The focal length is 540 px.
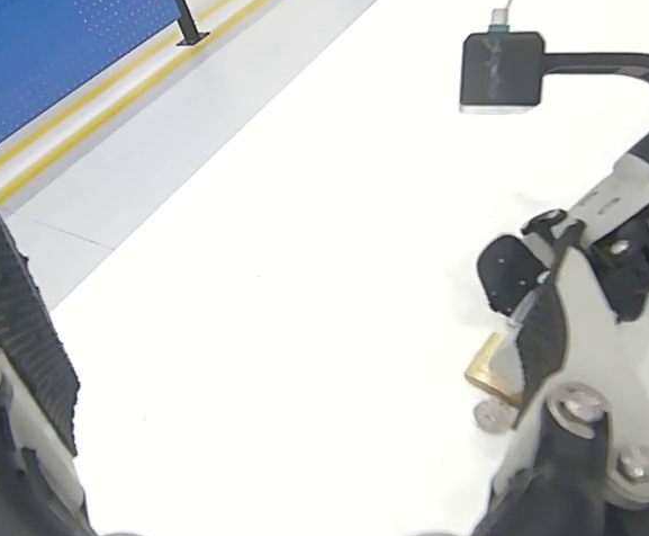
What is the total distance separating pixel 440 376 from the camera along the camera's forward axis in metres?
0.331

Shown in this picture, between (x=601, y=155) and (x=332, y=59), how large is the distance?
36.7cm

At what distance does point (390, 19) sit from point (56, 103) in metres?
1.934

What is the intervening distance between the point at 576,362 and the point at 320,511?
0.231m

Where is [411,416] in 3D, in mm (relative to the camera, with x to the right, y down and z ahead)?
(50, 85, 319)

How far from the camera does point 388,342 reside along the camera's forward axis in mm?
357

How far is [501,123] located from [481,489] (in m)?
0.331

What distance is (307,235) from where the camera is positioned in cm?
45.3

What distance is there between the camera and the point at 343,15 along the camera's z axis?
2.384 meters

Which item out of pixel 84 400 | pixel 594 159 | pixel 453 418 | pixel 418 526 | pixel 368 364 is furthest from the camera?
pixel 594 159

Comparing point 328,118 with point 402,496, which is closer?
point 402,496

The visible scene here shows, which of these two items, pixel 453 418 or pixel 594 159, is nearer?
pixel 453 418

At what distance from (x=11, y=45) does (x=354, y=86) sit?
6.332 feet

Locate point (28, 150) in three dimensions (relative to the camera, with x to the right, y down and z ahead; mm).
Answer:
(-1256, -496, 2176)

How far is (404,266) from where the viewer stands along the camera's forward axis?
39.9cm

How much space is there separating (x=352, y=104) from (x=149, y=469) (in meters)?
0.415

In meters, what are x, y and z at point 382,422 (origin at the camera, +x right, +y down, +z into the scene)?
(0.034, 0.089, 0.320)

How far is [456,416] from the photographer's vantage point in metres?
0.311

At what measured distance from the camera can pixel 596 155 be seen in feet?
1.404

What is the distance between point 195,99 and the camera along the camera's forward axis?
2147 mm

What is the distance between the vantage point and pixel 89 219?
172.8 cm

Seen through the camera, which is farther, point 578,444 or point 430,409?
point 430,409

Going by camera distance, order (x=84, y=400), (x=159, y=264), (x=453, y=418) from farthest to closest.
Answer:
1. (x=159, y=264)
2. (x=84, y=400)
3. (x=453, y=418)
